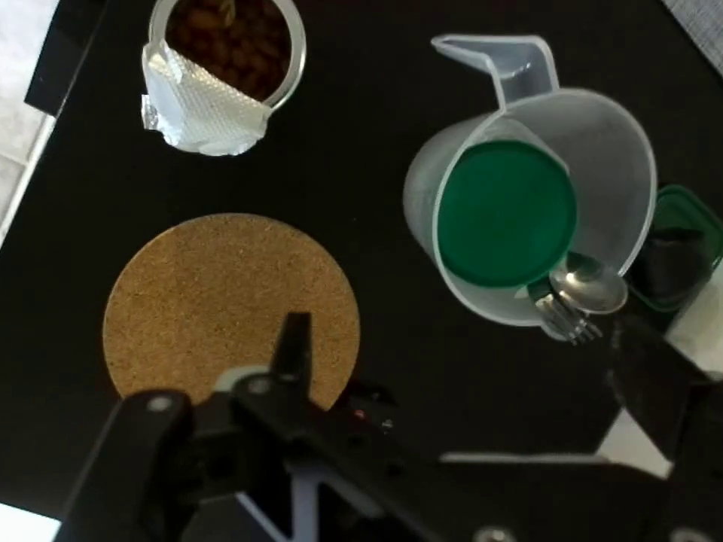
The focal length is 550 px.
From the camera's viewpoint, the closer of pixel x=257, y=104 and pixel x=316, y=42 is pixel x=257, y=104.
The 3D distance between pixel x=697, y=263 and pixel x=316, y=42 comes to 34.5 centimetres.
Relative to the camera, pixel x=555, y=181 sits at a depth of 33.7 centimetres.
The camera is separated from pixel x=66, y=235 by 37.1 centimetres.
